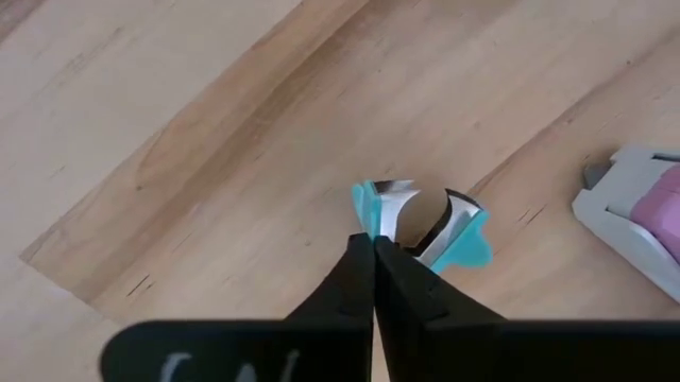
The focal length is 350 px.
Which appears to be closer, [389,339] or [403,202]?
[389,339]

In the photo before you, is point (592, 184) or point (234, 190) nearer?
point (234, 190)

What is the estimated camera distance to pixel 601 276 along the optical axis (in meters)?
0.168

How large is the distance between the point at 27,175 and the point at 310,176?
91 millimetres

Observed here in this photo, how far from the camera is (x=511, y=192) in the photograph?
14.4cm

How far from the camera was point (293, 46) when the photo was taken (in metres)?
0.111

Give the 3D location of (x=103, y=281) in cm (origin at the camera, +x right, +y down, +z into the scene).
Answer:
(-8.7, 3.2, 12.3)

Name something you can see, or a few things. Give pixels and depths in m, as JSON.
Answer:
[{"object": "teal staple remover", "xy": [462, 246], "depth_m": 0.125}]

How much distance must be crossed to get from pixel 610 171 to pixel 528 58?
2.24 inches

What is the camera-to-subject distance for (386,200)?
111mm

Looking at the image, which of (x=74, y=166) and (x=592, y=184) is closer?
(x=74, y=166)

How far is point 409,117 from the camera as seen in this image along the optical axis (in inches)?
4.95

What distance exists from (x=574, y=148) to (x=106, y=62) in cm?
17.4

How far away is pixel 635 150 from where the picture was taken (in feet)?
0.437

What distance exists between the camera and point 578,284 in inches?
6.57

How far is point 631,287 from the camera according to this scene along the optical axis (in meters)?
0.174

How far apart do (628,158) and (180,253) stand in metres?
0.175

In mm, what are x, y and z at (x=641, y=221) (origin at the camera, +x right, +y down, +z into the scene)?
(102, 9, 117)
